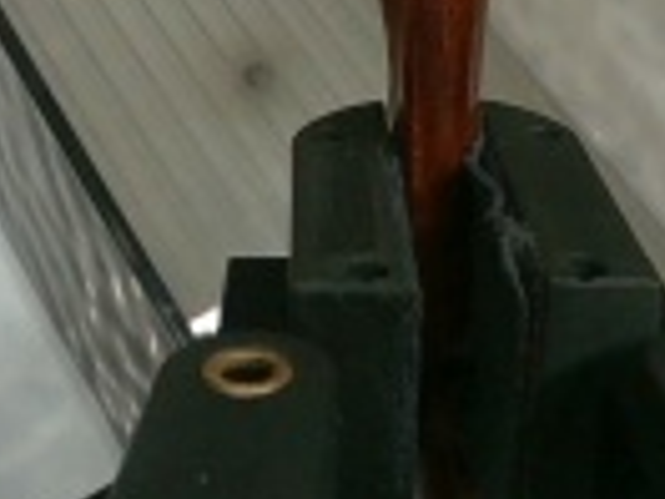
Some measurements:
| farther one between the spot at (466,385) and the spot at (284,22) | the spot at (284,22) |
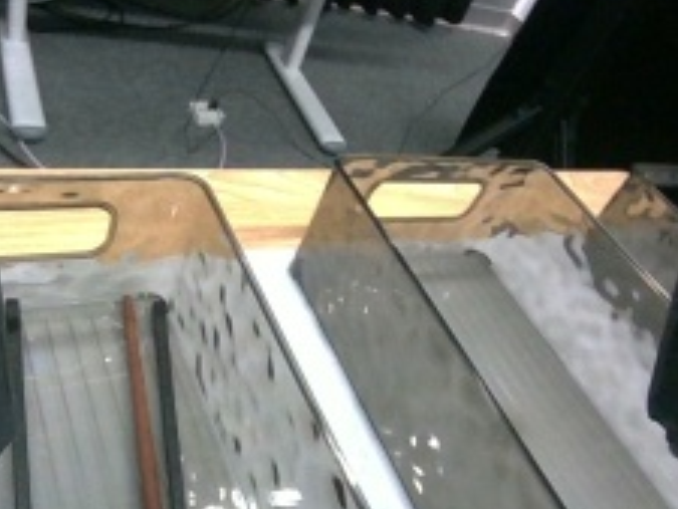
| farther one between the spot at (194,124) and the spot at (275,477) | the spot at (194,124) |
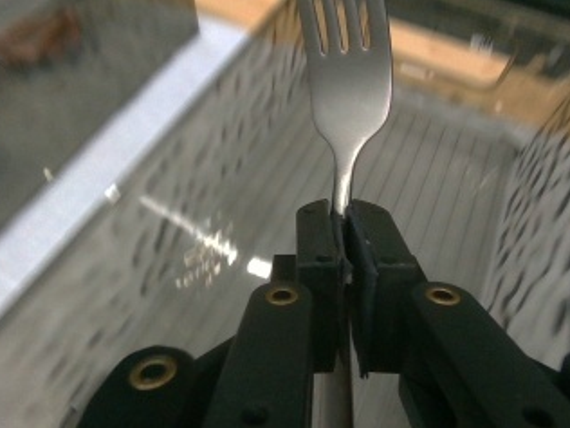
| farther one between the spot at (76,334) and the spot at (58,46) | the spot at (58,46) |
